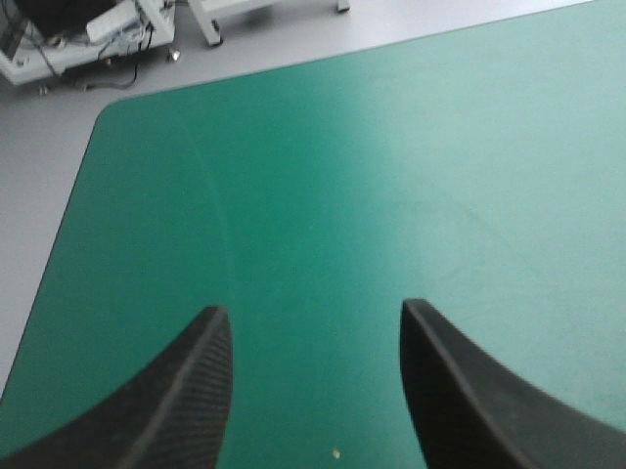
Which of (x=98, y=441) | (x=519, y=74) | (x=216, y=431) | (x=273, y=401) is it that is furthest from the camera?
(x=519, y=74)

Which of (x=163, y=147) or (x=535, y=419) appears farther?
(x=163, y=147)

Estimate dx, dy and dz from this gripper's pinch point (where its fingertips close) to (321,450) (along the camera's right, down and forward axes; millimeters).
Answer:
(6, 130, 206)

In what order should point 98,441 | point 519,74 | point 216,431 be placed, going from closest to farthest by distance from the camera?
point 98,441
point 216,431
point 519,74

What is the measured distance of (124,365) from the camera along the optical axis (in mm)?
397

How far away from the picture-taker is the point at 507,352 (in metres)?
0.337

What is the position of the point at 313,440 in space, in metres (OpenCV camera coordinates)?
(0.003, 0.156, 0.331)

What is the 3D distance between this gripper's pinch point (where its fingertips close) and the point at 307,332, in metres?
0.265

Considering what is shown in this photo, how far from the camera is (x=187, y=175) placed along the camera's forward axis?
0.512 metres

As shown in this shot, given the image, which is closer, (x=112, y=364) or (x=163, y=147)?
(x=112, y=364)

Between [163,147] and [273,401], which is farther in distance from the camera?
[163,147]

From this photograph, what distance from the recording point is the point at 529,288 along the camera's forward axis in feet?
1.176

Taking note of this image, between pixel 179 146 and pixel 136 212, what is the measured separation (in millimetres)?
93

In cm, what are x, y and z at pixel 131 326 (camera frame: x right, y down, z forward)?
(-15.2, 10.0, 41.7)

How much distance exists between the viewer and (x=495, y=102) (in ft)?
1.552

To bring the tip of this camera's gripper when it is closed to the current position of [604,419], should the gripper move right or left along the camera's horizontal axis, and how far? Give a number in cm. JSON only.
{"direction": "right", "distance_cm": 18.1}

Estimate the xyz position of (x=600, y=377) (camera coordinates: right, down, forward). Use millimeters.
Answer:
(187, 108, 315)

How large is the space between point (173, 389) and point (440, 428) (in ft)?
0.159

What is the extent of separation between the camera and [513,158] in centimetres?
42.9

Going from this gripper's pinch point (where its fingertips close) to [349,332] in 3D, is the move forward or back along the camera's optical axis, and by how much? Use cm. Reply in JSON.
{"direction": "forward", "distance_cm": 24.9}

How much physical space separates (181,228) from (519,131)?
0.330 meters

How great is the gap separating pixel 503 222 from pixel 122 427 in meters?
0.374

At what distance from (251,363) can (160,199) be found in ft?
0.693

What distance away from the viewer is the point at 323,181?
1.524 ft

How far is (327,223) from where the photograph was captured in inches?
17.08

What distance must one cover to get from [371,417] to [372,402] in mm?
10

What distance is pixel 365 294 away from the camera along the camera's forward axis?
0.385 metres
